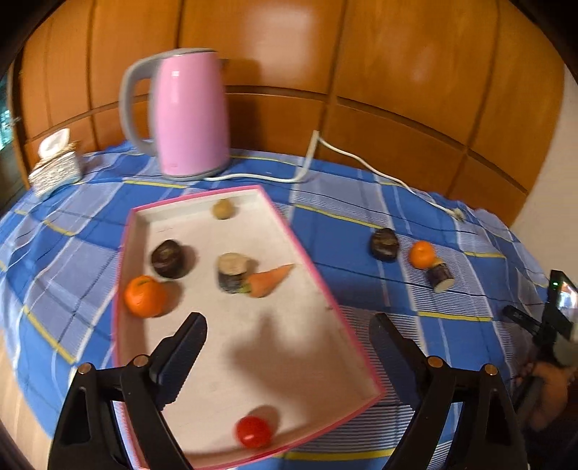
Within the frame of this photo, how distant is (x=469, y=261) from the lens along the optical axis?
0.319m

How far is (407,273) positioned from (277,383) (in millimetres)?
226

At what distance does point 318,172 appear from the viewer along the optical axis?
1.466ft

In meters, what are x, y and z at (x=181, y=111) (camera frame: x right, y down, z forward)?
(-0.169, -0.223, 0.272)

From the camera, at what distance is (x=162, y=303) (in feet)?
0.571

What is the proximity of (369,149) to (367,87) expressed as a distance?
0.154 metres

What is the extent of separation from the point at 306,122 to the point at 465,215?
0.486 metres

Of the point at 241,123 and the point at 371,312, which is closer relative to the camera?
the point at 371,312

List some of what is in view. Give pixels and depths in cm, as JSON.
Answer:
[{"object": "pink-rimmed tray", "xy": [310, 269], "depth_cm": 21.3}, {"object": "red tomato", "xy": [253, 432], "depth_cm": 10.9}, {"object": "dark round fruit", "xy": [166, 259], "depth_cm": 20.4}, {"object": "carrot", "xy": [269, 279], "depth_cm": 21.0}, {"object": "pink kettle", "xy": [188, 115], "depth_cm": 28.2}, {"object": "orange", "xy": [144, 296], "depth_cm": 16.1}]

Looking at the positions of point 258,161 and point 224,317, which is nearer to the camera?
point 224,317

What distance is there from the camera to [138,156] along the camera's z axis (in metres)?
0.444

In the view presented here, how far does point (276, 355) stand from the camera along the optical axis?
175 mm

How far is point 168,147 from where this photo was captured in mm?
311

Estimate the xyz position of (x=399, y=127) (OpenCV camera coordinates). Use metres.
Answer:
(0.264, -0.292, 0.418)

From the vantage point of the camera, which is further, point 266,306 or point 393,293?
point 393,293

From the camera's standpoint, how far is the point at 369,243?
0.293 m

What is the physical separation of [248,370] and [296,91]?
51.7cm

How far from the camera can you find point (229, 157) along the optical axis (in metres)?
0.404
